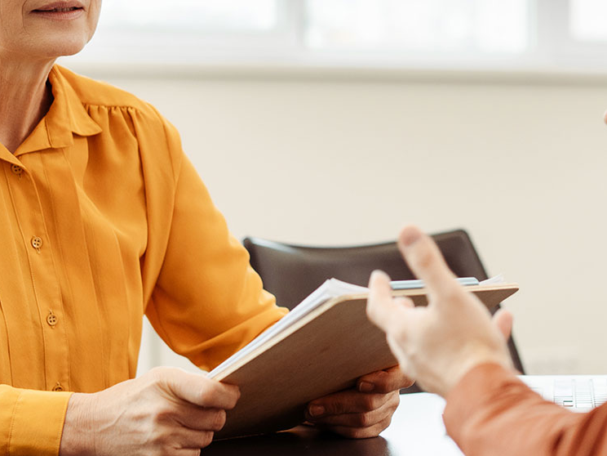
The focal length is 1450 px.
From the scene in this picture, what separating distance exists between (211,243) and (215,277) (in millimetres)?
48

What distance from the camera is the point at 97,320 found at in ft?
6.09

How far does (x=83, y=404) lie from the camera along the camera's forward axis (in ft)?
4.85

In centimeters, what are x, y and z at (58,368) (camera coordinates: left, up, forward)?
(30, -17, 181)

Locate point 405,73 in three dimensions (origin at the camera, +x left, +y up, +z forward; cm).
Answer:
(-31, 46, 434)

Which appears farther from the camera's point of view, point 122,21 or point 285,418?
point 122,21

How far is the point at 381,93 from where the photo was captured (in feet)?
14.2

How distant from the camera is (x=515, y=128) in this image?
455 cm

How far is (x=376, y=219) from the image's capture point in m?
4.32

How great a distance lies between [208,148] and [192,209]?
6.74ft

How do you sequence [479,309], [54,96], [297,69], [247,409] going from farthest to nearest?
[297,69] > [54,96] > [247,409] > [479,309]

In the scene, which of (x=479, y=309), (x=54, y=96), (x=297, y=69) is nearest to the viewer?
(x=479, y=309)

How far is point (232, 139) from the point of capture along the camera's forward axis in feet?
13.4

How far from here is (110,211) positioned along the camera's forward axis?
1.92 m

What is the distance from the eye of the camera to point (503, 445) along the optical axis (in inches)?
38.7

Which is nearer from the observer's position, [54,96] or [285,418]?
[285,418]

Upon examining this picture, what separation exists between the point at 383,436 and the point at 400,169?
2783mm

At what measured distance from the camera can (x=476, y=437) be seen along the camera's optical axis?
1.01 meters

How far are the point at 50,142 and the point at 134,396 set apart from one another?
0.54 metres

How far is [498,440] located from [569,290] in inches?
147

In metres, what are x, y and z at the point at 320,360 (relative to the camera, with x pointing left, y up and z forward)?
(-0.02, -0.13, 1.44)

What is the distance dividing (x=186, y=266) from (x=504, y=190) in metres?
2.67

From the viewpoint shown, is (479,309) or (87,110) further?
(87,110)
